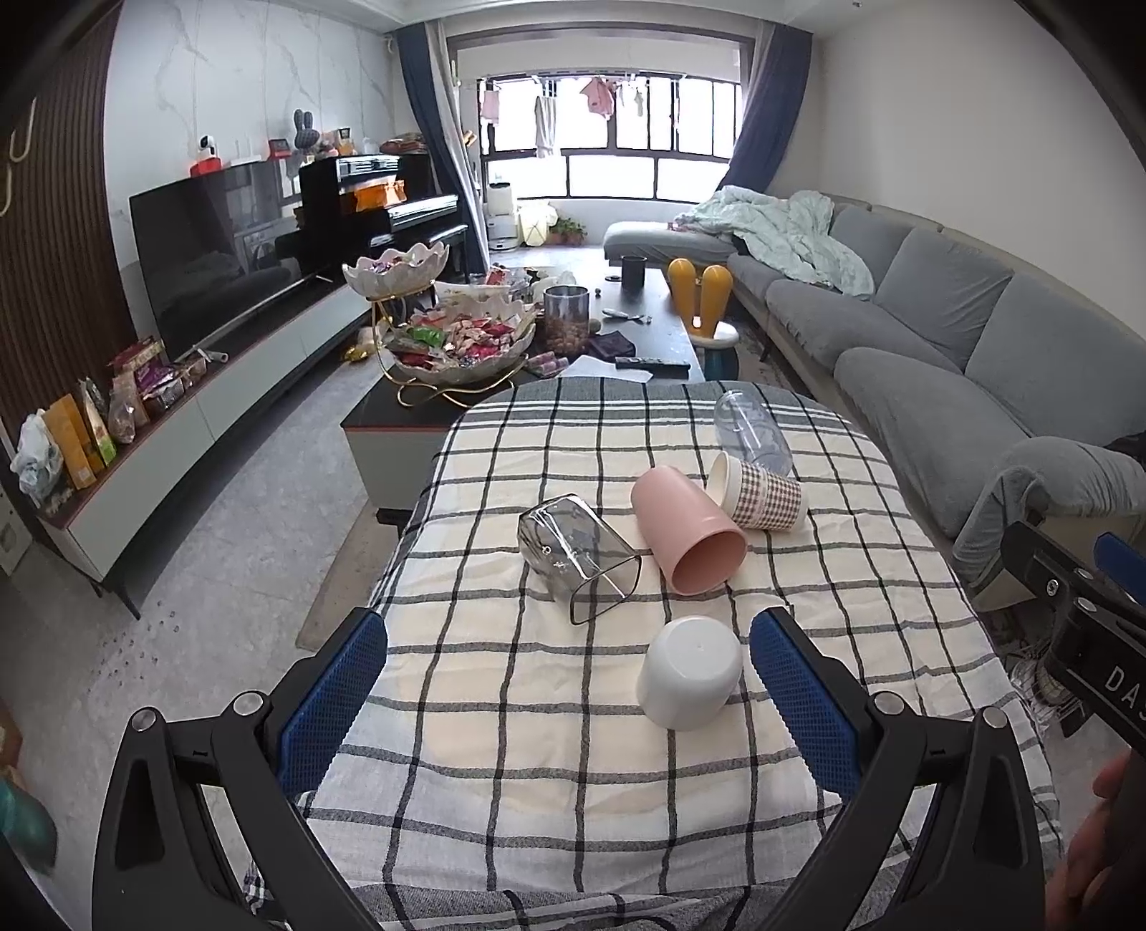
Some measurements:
<question>The pink cup located at x=710, y=557 stays put; to reach it, must the white cup located at x=694, y=664 move farther from the camera or closer to it?</question>
<answer>farther</answer>
<question>Vertical direction only, in the image: which way is the checked cloth located at x=499, y=783 from the pink cup located at x=710, y=557, up or down?</question>
<answer>down</answer>
<question>Quick one: is the checked cloth located at x=499, y=783 closer to the lens than the patterned cup located at x=761, y=499, or farther?</question>
<answer>closer</answer>
<question>For a robot that picked up the checked cloth located at x=499, y=783, which way would it carry it to reach the patterned cup located at x=761, y=499, left or right in the frame?</question>
<answer>right</answer>
